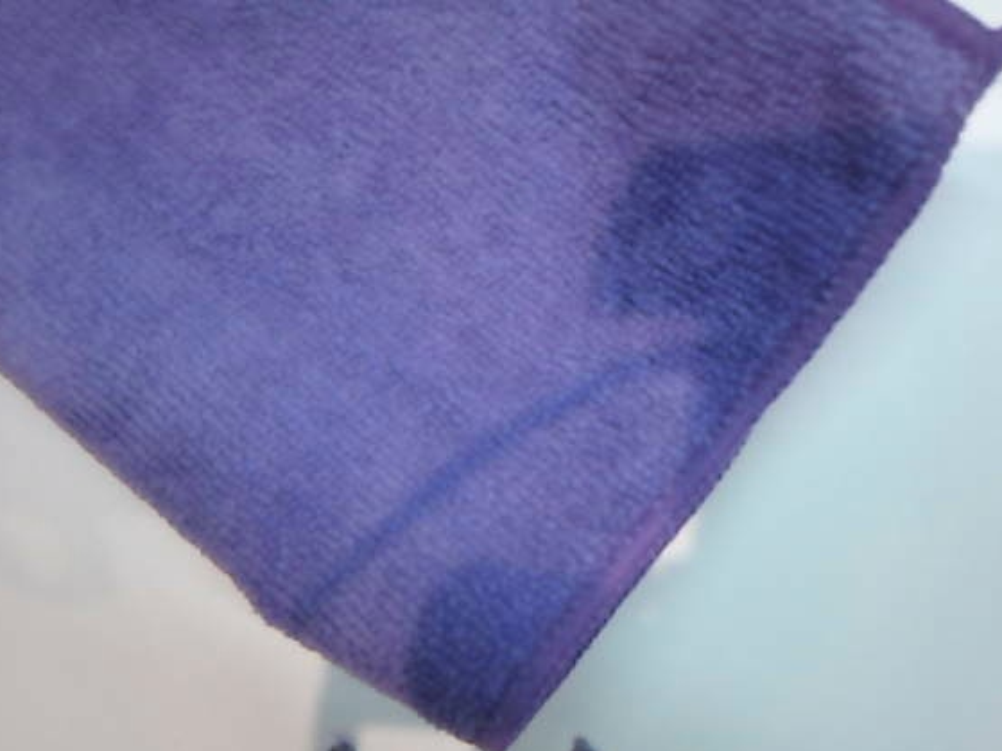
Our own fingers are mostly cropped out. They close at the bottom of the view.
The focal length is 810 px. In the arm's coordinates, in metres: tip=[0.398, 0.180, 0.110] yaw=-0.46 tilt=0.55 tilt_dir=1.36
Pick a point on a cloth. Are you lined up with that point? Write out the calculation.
Cloth: at (422, 296)
Spot straight below the gripper: (538, 629)
Offset right in the picture ≈ -0.024 m
Offset up in the picture ≈ 0.060 m
Picture right, in the arm's axes = (cos(yaw), sin(yaw)) = (cos(-0.46), sin(-0.46)) = (0.896, -0.444)
Picture up, in the arm's axes = (-sin(yaw), cos(yaw)) = (0.444, 0.896)
Move = offset right × picture right + offset up × picture up = -0.024 × (0.896, -0.444) + 0.060 × (0.444, 0.896) = (0.005, 0.064) m
Goal = tip + move = (0.398, 0.180) + (0.005, 0.064) = (0.403, 0.244) m
Distance to move = √(0.005² + 0.064²) = 0.064 m
Lined up (within 0.02 m)? 0.064 ≥ 0.02, so no
